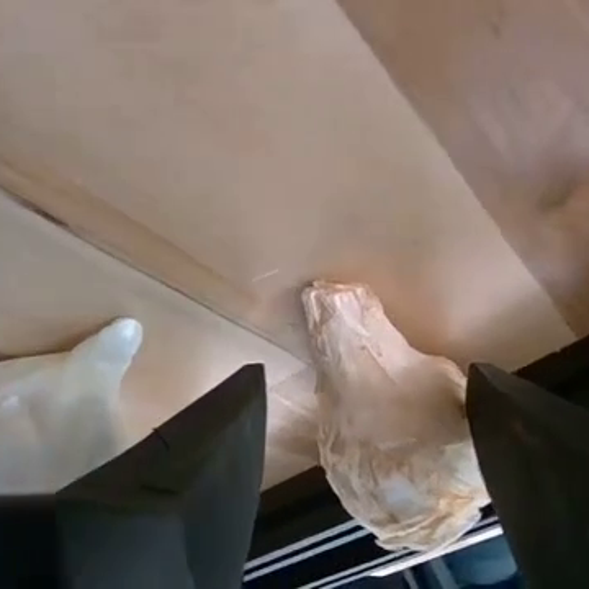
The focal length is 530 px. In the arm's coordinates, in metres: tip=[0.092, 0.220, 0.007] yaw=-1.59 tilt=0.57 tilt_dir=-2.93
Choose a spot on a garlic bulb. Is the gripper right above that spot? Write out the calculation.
Garlic bulb: at (378, 421)
Going straight down, the gripper lands at: (381, 387)
Gap right in the picture ≈ -0.002 m
Gap up in the picture ≈ -0.005 m
Picture right, in the arm's axes = (cos(yaw), sin(yaw)) = (cos(-1.59), sin(-1.59)) = (-0.019, -1.000)
Picture up, in the arm's axes = (-sin(yaw), cos(yaw)) = (1.000, -0.019)
Move = gap right × picture right + gap up × picture up = -0.002 × (-0.019, -1.000) + (-0.005) × (1.000, -0.019) = (-0.005, 0.002) m
Goal = tip + move = (0.092, 0.220) + (-0.005, 0.002) = (0.087, 0.222) m
Length of the move = √((-0.005)² + 0.002²) = 0.005 m
Lined up (within 0.02 m)? 0.005 < 0.02, so yes
